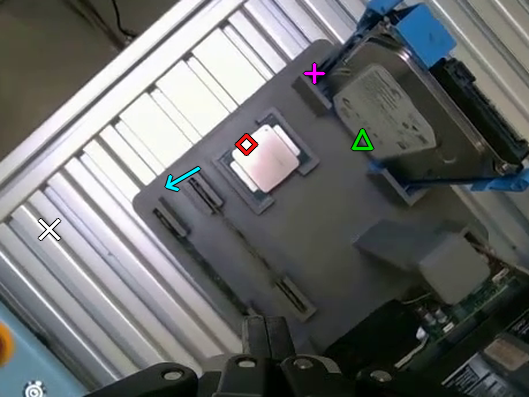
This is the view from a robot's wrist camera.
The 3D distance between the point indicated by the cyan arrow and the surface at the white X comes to 4.2 in.
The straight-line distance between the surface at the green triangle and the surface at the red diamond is 3.5 in.
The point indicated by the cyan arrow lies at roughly 14.2 in from the camera.
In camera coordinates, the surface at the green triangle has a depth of 14.0 in.
